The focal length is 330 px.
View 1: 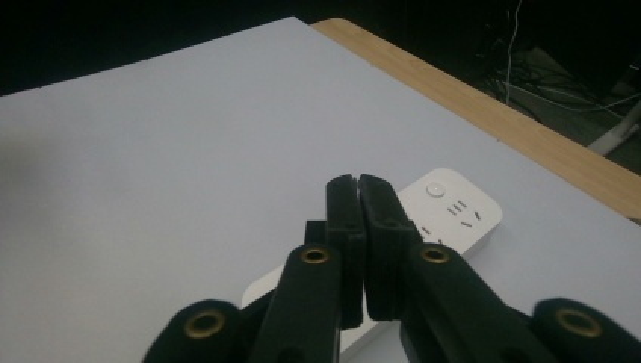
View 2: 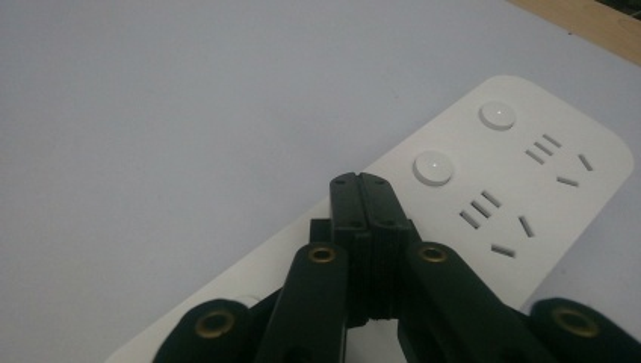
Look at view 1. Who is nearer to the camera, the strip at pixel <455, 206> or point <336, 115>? strip at pixel <455, 206>
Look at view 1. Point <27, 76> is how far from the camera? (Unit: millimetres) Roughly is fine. 444
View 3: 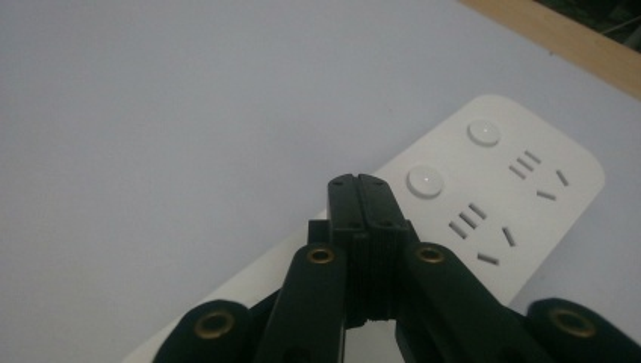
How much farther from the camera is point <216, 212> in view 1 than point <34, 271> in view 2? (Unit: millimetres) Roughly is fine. 157
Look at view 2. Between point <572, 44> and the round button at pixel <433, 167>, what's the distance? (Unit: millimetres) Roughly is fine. 178
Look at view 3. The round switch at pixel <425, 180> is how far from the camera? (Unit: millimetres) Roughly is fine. 135
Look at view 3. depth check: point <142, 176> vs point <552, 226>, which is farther point <142, 176>
